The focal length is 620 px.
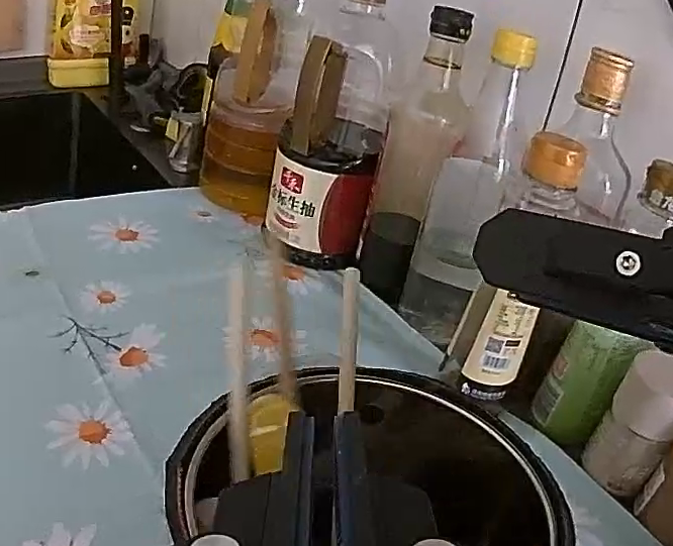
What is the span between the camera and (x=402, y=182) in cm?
49.1

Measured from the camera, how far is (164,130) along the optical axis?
2.530 feet

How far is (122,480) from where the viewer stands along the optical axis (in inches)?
12.68

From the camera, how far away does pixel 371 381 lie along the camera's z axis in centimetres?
19.3

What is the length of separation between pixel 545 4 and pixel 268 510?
44.6 centimetres

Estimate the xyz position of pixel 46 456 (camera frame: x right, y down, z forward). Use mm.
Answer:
(-167, 106, 322)

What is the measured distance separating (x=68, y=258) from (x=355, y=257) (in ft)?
0.834

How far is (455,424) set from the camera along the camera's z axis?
188 millimetres

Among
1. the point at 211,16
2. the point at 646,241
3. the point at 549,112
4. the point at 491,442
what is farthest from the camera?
the point at 211,16

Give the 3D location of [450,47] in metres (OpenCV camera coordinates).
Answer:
(0.086, -0.171, 0.447)

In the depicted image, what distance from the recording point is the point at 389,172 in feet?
1.621

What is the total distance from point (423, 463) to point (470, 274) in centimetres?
28.2

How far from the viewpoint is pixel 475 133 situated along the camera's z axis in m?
0.447

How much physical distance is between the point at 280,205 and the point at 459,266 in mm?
175

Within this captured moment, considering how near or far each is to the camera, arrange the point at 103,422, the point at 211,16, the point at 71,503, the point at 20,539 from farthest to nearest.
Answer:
the point at 211,16
the point at 103,422
the point at 71,503
the point at 20,539

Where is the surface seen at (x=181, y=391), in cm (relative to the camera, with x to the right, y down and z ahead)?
(-10.1, 7.7, 39.6)

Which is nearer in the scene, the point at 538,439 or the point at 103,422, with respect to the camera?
the point at 103,422

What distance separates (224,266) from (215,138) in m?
0.153

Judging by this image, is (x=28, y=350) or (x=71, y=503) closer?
(x=71, y=503)

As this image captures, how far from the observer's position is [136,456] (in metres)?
0.340

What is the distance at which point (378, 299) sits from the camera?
52.9 centimetres

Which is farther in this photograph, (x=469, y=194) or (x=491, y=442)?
(x=469, y=194)

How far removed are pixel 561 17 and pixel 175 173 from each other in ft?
1.466
